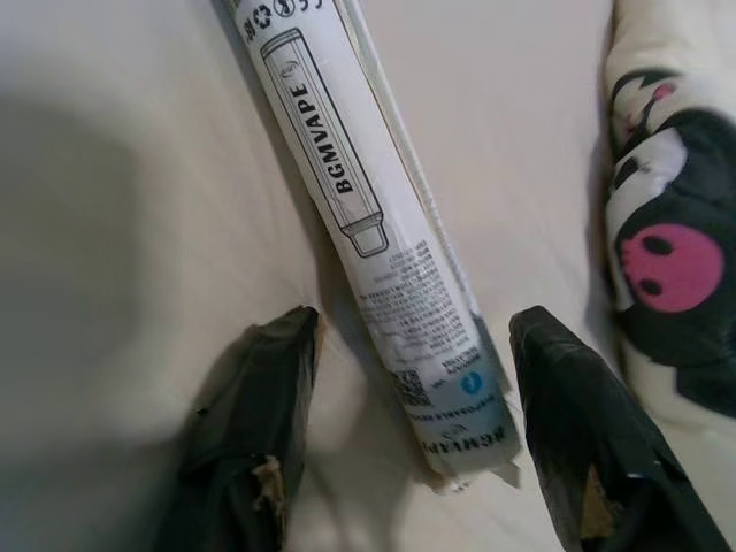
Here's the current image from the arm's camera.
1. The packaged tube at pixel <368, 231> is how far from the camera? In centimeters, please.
9.5
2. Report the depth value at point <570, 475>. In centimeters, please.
7.1
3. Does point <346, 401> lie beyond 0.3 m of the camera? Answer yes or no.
no
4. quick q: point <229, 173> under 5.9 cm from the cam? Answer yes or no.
no
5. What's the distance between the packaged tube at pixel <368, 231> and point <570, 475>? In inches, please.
2.2
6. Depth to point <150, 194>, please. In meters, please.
0.082
